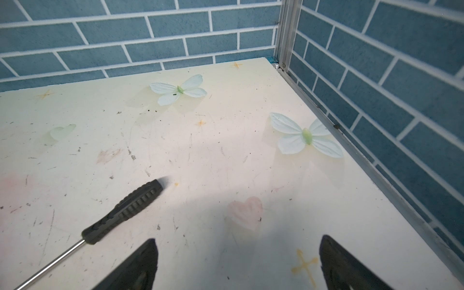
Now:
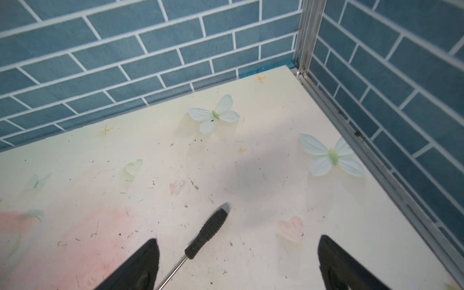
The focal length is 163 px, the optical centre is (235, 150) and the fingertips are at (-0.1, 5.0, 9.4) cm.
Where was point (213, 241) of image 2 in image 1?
[133, 223]
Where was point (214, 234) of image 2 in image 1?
[137, 213]
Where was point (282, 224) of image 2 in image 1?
[235, 206]
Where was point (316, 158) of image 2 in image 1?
[287, 136]
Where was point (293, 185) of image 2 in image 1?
[256, 162]
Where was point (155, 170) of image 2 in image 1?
[87, 136]
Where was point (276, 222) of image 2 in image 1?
[227, 203]
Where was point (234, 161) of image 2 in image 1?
[189, 133]
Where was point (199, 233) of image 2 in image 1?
[112, 210]
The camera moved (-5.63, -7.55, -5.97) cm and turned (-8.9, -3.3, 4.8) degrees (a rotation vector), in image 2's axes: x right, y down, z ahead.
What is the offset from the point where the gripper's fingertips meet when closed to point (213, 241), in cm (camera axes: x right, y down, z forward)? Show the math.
In image 1: (133, 223)
Lens distortion: small
Without the rotation = (133, 223) rotated by (8.9, 3.3, -4.8) degrees = (156, 200)
Shift in x = 156 - 213 = -57 px
Pixels from centre = 156 - 235 = -79 px
Depth = (focal length × move right - pixels from centre × move ahead) / shift = (163 × (-5.63) - (-79) × (-5.97)) / (-57) = (-917.69 - 471.63) / (-57) = -1389.32 / (-57) = 24.4 cm
Right of the camera ≈ -3.3 cm
Down from the camera ≈ 12.7 cm
From the fingertips = (right, down, depth) - fingertips = (-3.3, 12.7, 24.4) - (-0.1, 5.0, 9.4) = (-3.2, 7.7, 15.0) cm
Would the fingertips close on that exact spot? no
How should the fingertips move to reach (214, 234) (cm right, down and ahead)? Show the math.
In image 1: (137, 213)
Lens distortion: small
Without the rotation = (137, 213) rotated by (8.9, 3.3, -4.8) degrees = (158, 191)
Shift in x = 158 - 214 = -56 px
Pixels from centre = 158 - 235 = -77 px
Depth = (focal length × move right - pixels from centre × move ahead) / shift = (163 × (-5.63) - (-77) × (-5.97)) / (-56) = (-917.69 - 459.69) / (-56) = -1377.38 / (-56) = 24.6 cm
Right of the camera ≈ -3.1 cm
Down from the camera ≈ 11.8 cm
From the fingertips = (right, down, depth) - fingertips = (-3.1, 11.8, 24.6) - (-0.1, 5.0, 9.4) = (-3.0, 6.8, 15.2) cm
Would the fingertips close on that exact spot? no
